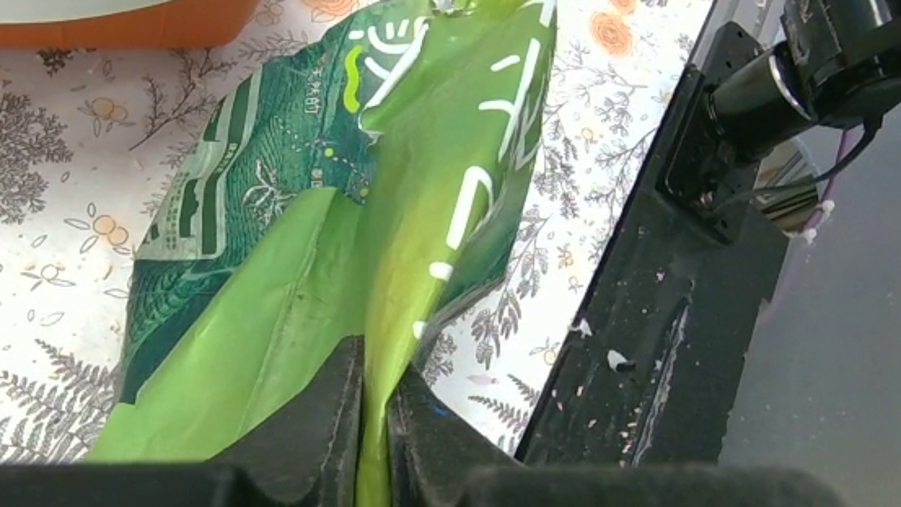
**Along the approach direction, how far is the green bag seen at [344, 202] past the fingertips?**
about 2.4 inches

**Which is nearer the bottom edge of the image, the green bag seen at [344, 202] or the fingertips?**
the fingertips

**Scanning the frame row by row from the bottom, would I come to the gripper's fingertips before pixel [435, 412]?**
no

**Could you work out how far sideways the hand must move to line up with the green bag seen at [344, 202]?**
left 0.4 inches

